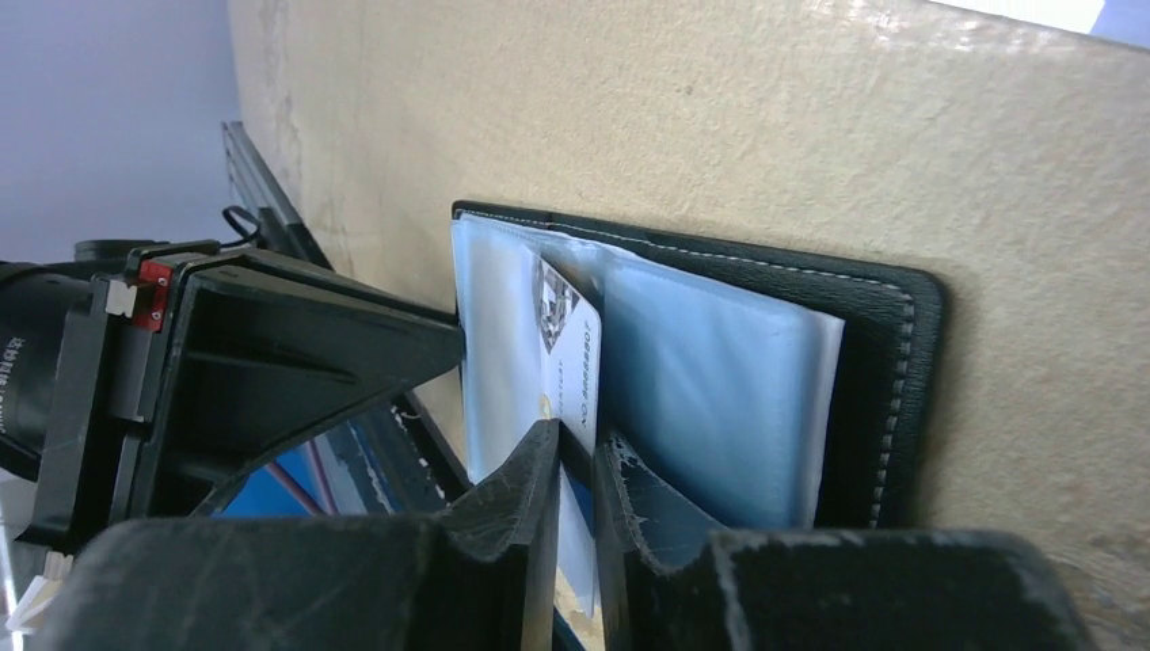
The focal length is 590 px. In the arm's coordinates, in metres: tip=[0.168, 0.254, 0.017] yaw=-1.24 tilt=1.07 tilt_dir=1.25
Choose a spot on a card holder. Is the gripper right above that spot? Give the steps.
Card holder: pixel (888, 299)
Spot straight below the gripper: (610, 428)
Offset right in the image: about 0.068 m
Offset up in the image: about 0.045 m
Image right, in the arm's axes = (cos(yaw), sin(yaw)) = (cos(-1.24), sin(-1.24)) = (0.325, -0.946)
Image up, in the arm's axes = (-sin(yaw), cos(yaw)) = (0.946, 0.325)
Move = offset right * image right + offset up * image up = 0.068 * (0.325, -0.946) + 0.045 * (0.946, 0.325) = (0.065, -0.050) m
Goal = tip + move = (0.168, 0.254) + (0.065, -0.050) = (0.233, 0.204) m
Length of the move = sqrt(0.065^2 + (-0.050)^2) = 0.082 m
Lined up (within 0.02 m)? 0.082 >= 0.02, so no
